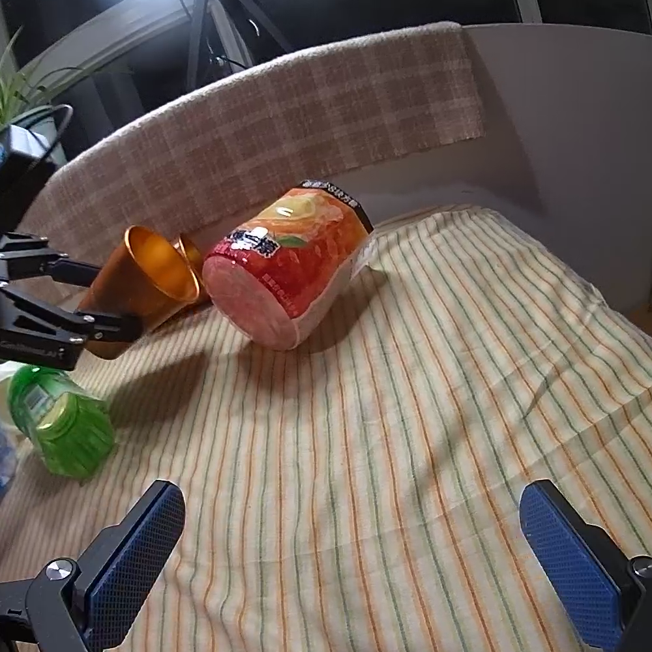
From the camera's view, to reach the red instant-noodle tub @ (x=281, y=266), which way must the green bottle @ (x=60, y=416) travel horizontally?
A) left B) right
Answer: B
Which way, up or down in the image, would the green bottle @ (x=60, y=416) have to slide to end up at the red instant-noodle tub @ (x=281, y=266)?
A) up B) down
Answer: A
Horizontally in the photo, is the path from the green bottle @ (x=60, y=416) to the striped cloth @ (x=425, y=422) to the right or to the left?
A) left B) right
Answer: B
